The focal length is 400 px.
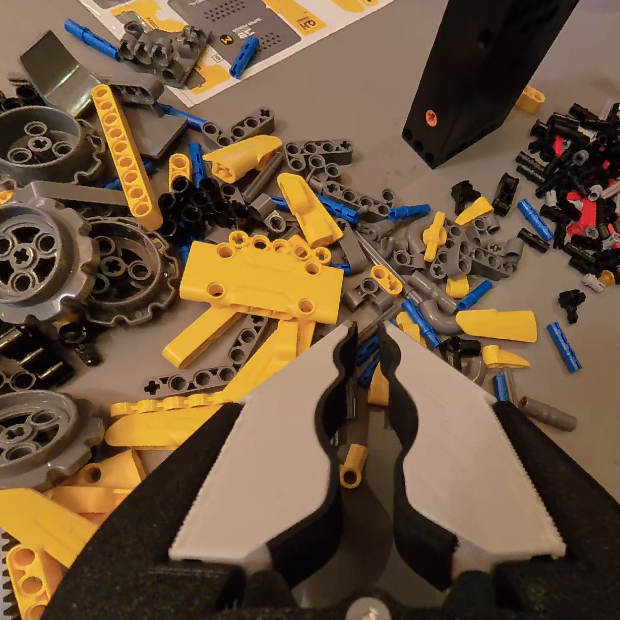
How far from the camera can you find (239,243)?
166 millimetres

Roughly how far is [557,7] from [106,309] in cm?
20.0

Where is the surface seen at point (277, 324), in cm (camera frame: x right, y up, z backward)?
(-1.1, -0.7, -16.1)

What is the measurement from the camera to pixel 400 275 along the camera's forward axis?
17.6cm

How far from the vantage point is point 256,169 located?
192mm

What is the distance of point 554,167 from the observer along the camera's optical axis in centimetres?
20.4

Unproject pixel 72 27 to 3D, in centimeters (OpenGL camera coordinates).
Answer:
(-9.7, 11.8, -21.0)

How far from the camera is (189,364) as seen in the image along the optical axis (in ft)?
0.50

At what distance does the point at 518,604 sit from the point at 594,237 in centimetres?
19.9

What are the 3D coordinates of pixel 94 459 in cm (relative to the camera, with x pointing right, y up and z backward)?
(-6.9, -5.0, -13.8)

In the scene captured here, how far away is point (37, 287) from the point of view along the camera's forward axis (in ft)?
0.43

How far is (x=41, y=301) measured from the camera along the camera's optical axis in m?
0.13

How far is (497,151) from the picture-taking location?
8.35 inches

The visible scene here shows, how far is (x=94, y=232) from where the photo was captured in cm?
15.8

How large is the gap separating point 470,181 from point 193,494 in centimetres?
19.2
